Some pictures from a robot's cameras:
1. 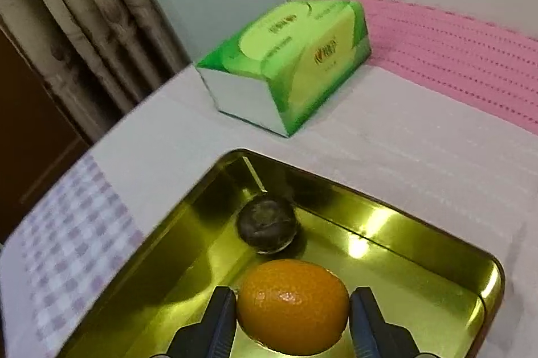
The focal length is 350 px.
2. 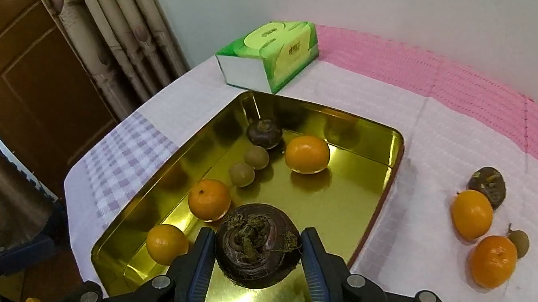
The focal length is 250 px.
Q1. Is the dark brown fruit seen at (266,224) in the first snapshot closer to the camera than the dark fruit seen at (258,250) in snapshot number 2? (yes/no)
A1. no

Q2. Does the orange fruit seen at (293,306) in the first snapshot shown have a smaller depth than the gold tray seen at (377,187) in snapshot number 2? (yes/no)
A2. yes

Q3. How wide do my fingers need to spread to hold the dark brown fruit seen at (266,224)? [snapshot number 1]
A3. 37 millimetres

